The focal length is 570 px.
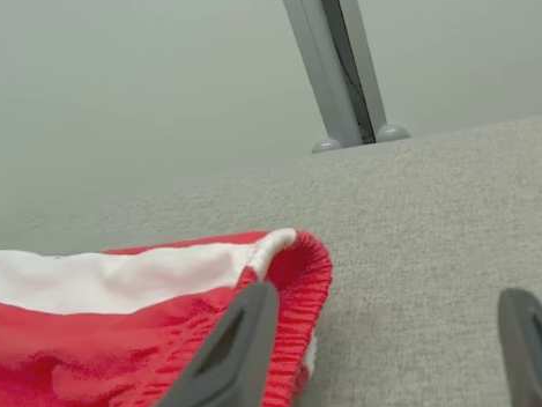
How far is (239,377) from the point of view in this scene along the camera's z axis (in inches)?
3.33

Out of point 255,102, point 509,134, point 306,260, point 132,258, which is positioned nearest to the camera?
point 306,260

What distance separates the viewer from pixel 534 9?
534 millimetres

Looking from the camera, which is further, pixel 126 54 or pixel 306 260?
pixel 126 54

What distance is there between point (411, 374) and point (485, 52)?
0.484 meters

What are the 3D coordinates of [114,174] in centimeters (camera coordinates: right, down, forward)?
(-18.4, -3.3, 74.8)

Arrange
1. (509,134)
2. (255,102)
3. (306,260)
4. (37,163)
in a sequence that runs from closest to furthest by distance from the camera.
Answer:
(306,260) < (509,134) < (255,102) < (37,163)

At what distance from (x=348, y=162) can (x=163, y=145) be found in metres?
0.424

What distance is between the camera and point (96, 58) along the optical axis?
681 millimetres

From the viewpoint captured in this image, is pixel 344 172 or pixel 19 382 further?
pixel 344 172

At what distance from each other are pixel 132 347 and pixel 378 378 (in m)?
0.079

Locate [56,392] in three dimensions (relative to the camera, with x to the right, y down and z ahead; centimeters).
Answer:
(-7.0, 6.3, 19.7)

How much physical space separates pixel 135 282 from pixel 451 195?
138 mm

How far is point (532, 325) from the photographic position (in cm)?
8.7

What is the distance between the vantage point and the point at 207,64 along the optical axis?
2.143 feet

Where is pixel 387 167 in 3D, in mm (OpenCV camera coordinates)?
(62, -20, 304)

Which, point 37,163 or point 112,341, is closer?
point 112,341

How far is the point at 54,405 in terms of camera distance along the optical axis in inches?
7.84

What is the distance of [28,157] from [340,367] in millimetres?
673

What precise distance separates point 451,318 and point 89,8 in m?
0.581

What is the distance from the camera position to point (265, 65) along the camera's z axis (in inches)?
25.09

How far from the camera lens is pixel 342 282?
0.721 ft

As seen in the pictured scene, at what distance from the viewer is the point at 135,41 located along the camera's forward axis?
0.661m
